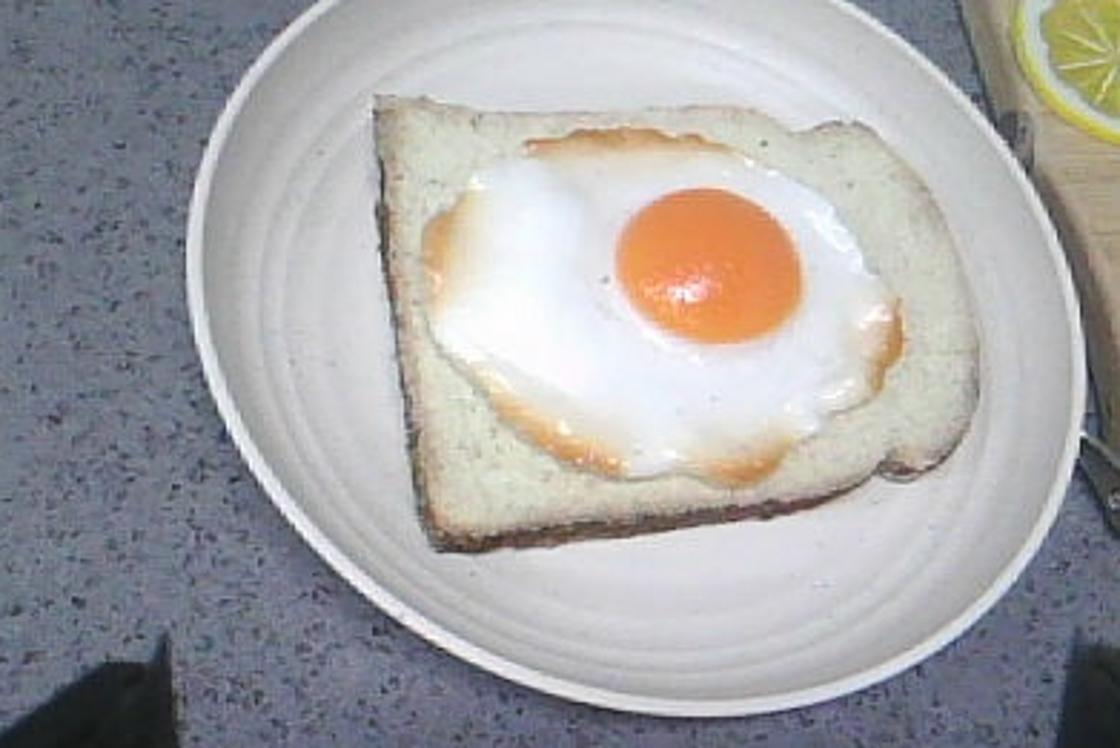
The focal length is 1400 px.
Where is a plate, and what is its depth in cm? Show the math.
Location: (751, 617)
Edge pixels: (206, 148), (1062, 490)
Apparent size = √((1062 - 206)² + (490 - 148)²) = 922 px
Actual size ≈ 19.6 cm
Distance from the camera = focal length × actual size / apparent size = 1400 × 19.6 / 922 = 29.8 cm
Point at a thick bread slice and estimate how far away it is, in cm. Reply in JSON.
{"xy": [488, 488], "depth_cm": 28.5}
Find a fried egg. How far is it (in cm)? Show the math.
Location: (668, 310)
Edge pixels: (536, 142), (778, 462)
Apparent size = √((778 - 536)² + (462 - 142)²) = 401 px
Actual size ≈ 9.0 cm
Distance from the camera = focal length × actual size / apparent size = 1400 × 9.0 / 401 = 31.4 cm
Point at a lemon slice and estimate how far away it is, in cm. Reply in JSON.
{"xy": [1112, 50], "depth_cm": 38.5}
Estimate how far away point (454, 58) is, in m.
0.344
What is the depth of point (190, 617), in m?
0.277
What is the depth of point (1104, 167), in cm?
36.7
